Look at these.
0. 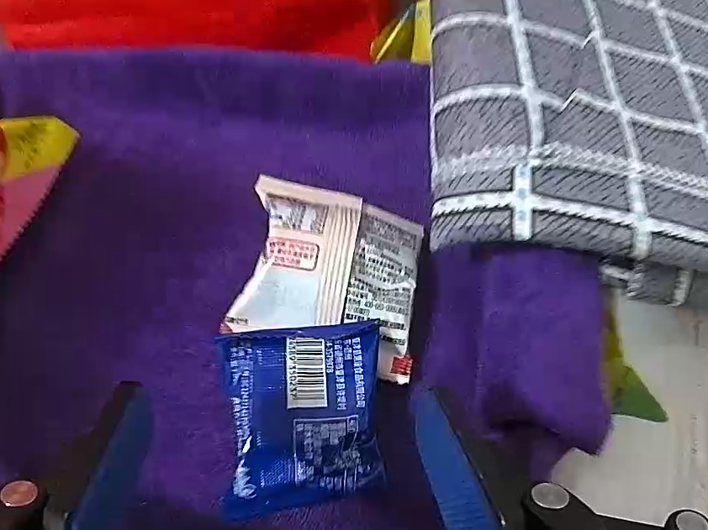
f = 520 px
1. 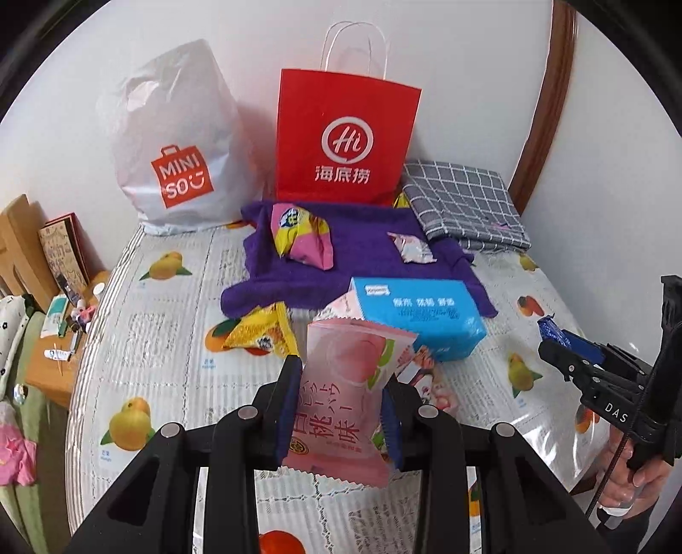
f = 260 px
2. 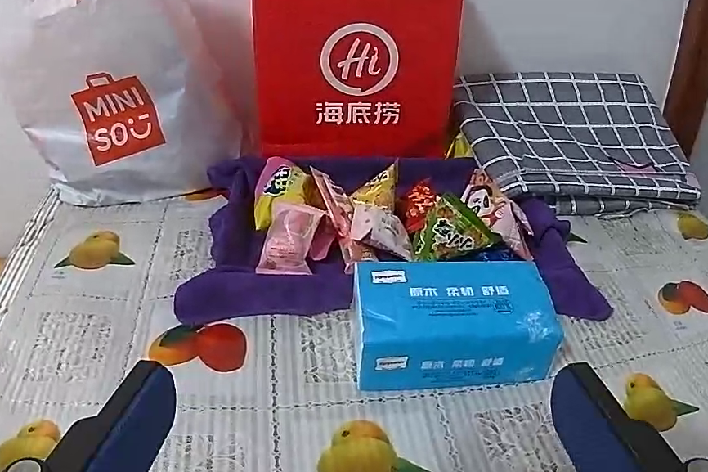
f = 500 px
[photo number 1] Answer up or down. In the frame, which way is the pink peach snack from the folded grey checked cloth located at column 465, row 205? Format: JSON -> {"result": "down"}
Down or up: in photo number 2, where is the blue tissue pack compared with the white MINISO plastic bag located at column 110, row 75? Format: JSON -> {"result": "down"}
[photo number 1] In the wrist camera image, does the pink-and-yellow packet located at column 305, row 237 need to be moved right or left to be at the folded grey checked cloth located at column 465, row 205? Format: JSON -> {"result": "right"}
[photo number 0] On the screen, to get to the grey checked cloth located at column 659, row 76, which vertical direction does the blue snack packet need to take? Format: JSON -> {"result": "up"}
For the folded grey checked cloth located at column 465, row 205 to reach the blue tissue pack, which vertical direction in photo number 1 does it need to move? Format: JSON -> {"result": "down"}
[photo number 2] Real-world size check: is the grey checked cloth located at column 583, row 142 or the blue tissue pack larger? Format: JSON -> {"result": "grey checked cloth"}
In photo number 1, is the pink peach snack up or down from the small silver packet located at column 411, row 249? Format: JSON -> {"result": "down"}
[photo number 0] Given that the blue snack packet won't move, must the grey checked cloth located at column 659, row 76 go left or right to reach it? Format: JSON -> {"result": "left"}
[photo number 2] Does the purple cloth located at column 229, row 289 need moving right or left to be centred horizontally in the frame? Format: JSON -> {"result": "right"}
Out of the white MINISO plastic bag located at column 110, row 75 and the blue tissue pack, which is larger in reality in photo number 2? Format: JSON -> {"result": "white MINISO plastic bag"}
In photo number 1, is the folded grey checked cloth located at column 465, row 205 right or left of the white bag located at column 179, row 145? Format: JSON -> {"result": "right"}
